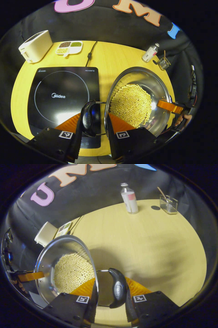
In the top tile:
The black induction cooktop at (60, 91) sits 18.5 cm from the camera.
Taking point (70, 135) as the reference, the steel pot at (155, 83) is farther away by 18.0 cm.
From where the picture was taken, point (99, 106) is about 20.0 cm away.
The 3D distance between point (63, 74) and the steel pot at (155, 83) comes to 33.3 cm.
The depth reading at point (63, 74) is 21.3 cm.
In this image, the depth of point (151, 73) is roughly 21.4 cm.
